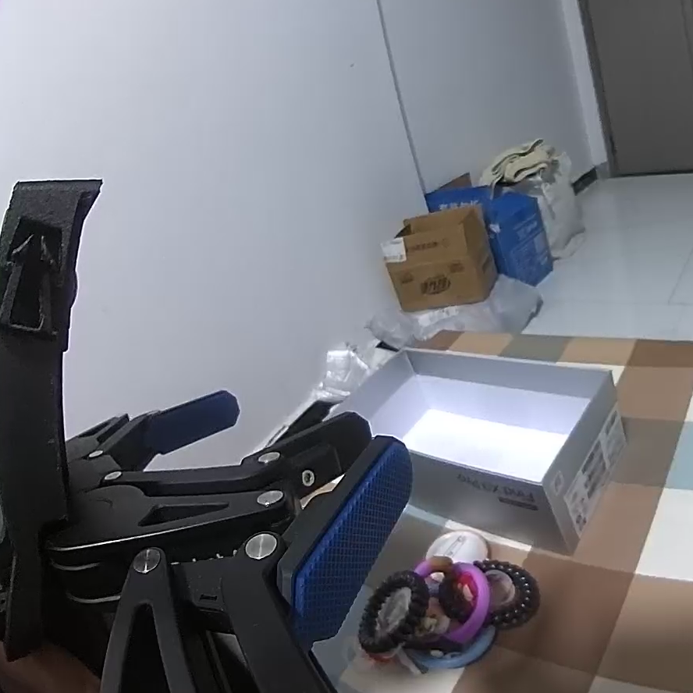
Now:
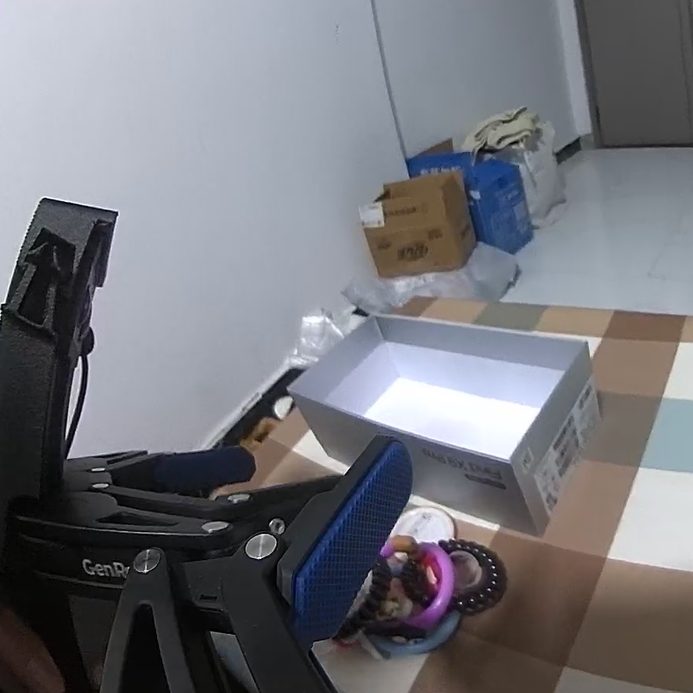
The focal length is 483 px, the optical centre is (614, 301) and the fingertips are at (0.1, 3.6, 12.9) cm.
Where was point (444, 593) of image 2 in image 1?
[480, 610]
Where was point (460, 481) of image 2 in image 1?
[494, 504]
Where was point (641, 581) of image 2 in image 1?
[666, 594]
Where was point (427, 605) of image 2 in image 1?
[464, 621]
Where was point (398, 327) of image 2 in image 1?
[426, 360]
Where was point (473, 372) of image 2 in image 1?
[501, 402]
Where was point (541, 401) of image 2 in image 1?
[568, 428]
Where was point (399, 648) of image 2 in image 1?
[437, 662]
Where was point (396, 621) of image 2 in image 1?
[434, 636]
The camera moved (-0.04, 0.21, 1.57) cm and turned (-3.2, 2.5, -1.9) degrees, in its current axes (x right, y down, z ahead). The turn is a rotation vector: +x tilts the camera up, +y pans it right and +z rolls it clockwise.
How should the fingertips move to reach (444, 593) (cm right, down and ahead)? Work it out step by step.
In image 1: (480, 610)
Lens distortion: too large to triangulate
Depth by eye ≈ 17.3 cm
Right of the camera ≈ -7.4 cm
Down from the camera ≈ 12.7 cm
From the fingertips = (right, down, depth) − fingertips = (-7.4, 12.7, 17.3) − (0.1, 3.6, 12.9) = (-7.5, 9.1, 4.4) cm
Between the fingers? no
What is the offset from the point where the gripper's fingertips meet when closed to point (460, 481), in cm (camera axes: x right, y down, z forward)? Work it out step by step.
In image 1: (494, 504)
Lens distortion: too large to triangulate
Depth by eye ≈ 22.4 cm
Right of the camera ≈ -7.8 cm
Down from the camera ≈ 9.1 cm
From the fingertips = (right, down, depth) − fingertips = (-7.8, 9.1, 22.4) − (0.1, 3.6, 12.9) = (-7.9, 5.5, 9.5) cm
Between the fingers? no
